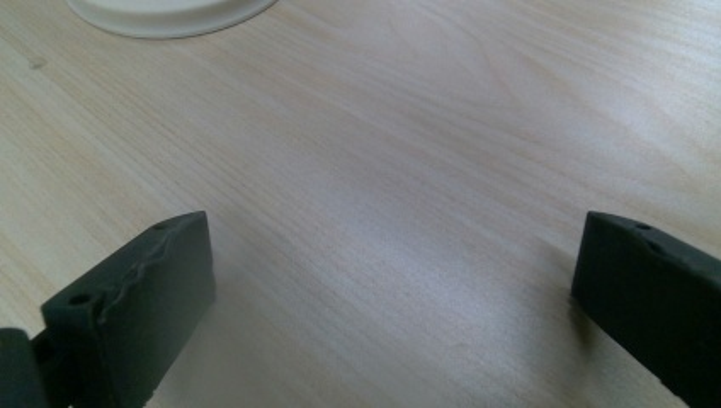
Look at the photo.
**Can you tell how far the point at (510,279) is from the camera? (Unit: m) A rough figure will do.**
Somewhere near 0.10 m.

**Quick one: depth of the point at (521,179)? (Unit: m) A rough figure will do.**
Estimated at 0.11 m.

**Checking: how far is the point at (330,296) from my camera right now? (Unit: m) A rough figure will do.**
Estimated at 0.10 m.

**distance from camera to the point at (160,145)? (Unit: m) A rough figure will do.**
Maybe 0.12 m.

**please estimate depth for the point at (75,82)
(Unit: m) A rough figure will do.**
Maybe 0.13 m.

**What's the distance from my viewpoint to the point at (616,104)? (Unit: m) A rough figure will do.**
Depth: 0.13 m.

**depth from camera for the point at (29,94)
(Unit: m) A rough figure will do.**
Close to 0.13 m.

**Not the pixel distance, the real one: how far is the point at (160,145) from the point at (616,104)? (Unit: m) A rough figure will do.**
I get 0.15 m.

